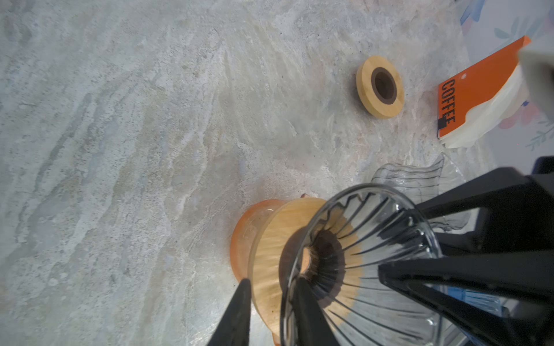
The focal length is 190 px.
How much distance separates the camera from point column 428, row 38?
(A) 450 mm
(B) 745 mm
(A)
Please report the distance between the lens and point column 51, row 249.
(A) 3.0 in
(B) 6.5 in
(B)
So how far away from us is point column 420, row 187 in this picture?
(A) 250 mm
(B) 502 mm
(A)
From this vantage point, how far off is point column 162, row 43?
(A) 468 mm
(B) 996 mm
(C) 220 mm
(C)
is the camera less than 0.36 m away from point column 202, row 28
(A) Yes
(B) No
(A)
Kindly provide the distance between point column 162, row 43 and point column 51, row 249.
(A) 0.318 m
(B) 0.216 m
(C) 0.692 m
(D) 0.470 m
(B)
